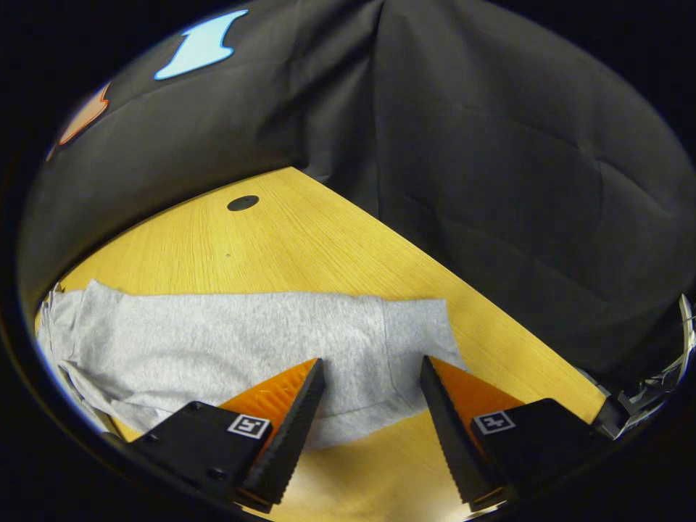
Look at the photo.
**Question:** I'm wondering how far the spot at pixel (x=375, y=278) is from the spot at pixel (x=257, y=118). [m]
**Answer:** 0.463 meters

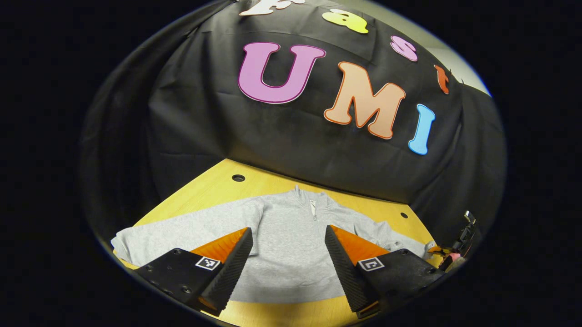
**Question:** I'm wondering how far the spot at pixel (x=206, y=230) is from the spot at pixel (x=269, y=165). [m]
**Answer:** 0.399 meters

